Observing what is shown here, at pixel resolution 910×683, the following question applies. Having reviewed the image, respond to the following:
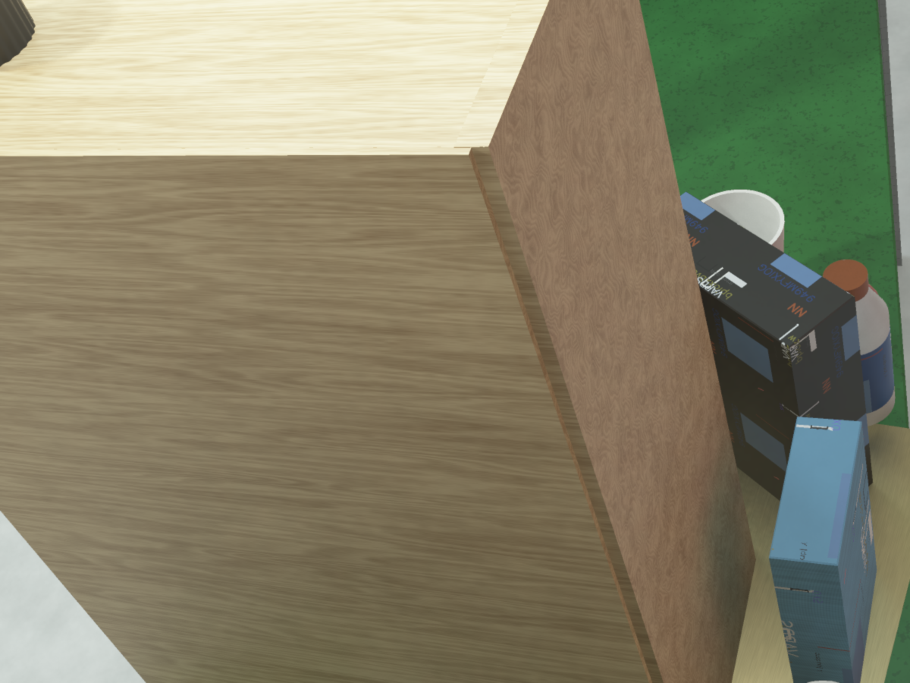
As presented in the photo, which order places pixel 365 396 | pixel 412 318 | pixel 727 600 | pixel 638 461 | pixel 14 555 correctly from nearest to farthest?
1. pixel 412 318
2. pixel 365 396
3. pixel 638 461
4. pixel 727 600
5. pixel 14 555

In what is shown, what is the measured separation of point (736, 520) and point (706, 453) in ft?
0.365

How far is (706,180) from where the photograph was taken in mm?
1285

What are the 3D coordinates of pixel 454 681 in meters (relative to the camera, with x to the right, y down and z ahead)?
(0.000, 0.202, 0.849)

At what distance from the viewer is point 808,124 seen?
51.15 inches

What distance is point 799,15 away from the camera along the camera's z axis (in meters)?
1.409

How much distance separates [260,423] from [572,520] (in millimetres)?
157

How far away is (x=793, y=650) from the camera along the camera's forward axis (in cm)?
88.7

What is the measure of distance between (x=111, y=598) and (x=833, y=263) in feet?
1.762

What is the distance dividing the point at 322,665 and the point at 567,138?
17.20 inches

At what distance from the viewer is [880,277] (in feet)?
3.785

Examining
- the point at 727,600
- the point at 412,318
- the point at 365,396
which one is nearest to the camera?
the point at 412,318

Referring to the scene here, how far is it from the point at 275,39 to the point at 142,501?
0.308 m

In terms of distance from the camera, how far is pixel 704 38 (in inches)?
56.14

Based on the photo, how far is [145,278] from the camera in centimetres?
62.5

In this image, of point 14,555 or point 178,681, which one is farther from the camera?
point 14,555

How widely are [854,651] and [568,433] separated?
363 mm

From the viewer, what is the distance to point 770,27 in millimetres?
1409

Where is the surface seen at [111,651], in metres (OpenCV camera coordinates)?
(-0.463, 0.417, 1.918)

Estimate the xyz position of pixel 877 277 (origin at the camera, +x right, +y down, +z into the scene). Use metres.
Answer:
(0.342, -0.052, 1.155)

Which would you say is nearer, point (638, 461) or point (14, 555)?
point (638, 461)

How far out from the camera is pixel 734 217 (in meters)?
1.133

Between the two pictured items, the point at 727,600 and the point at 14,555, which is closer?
the point at 727,600
